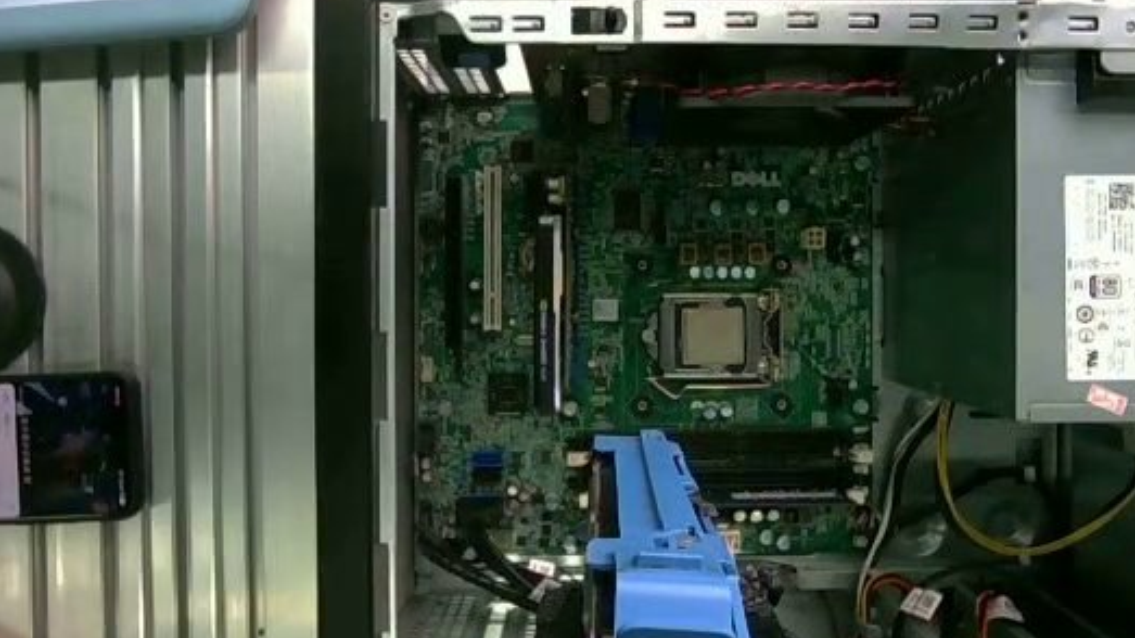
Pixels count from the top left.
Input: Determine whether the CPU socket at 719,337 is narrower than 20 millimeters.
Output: No
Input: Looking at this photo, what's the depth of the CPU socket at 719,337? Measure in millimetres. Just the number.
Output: 455
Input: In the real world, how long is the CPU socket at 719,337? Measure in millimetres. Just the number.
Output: 65
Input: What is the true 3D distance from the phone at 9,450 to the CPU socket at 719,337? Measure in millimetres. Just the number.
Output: 384
